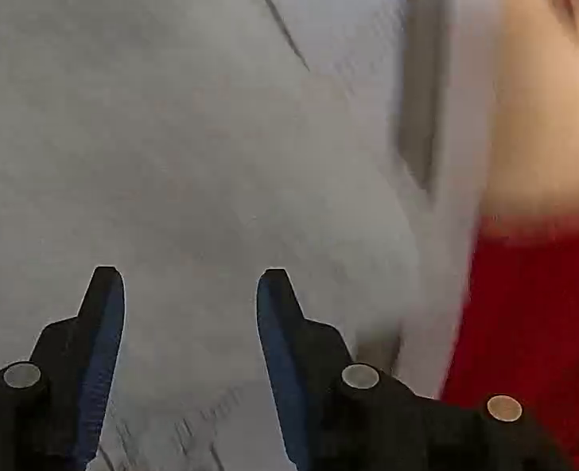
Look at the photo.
Measured from the camera, the spot at (341, 179) is 179 millimeters away.
Measured point to point, the spot at (138, 293) and the spot at (316, 136) are 91 millimeters apart.
The spot at (323, 124) lies at roughly 174 millimeters from the camera.
Relative to the camera, the spot at (316, 136) sits at a depth of 175 millimeters.
The spot at (448, 381) and the spot at (340, 305) are 65 millimeters apart.
The distance from the camera to the spot at (448, 381) is 204 millimeters.
From the viewpoint of this photo, the spot at (340, 305) is 191 millimeters away.
